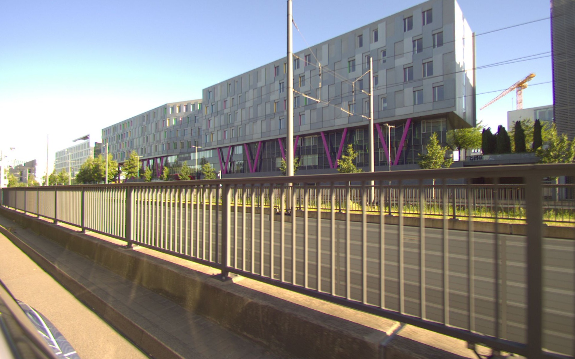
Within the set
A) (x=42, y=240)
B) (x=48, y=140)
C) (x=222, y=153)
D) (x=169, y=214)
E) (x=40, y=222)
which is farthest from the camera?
(x=222, y=153)

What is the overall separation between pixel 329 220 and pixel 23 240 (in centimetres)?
927

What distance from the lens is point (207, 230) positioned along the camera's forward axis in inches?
652

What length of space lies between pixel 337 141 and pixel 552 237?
158 feet

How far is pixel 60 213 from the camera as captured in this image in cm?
766

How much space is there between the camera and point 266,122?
64651 mm

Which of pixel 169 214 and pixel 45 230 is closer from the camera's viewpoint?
pixel 45 230

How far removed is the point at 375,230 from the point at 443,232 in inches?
82.6

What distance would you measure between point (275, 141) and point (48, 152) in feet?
129

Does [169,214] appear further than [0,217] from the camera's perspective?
Yes

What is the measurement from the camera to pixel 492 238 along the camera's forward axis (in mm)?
7955

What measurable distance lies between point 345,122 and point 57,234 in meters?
48.7

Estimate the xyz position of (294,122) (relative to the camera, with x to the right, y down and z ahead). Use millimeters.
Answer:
(2321, -10749, 59139)

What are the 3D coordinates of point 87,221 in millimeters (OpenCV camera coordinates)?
(-3936, 835, 6021)

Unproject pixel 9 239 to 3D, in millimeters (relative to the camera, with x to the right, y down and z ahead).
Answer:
(-7964, 1717, 8706)

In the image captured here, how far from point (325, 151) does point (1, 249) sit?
163ft

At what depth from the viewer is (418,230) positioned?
9.19 meters

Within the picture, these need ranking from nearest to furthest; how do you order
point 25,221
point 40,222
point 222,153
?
point 40,222 → point 25,221 → point 222,153

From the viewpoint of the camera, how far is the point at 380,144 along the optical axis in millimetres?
47476

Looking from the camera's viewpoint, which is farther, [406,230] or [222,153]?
[222,153]

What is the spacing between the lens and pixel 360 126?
1959 inches

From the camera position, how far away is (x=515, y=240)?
24.9ft

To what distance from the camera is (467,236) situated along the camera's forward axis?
8290 mm
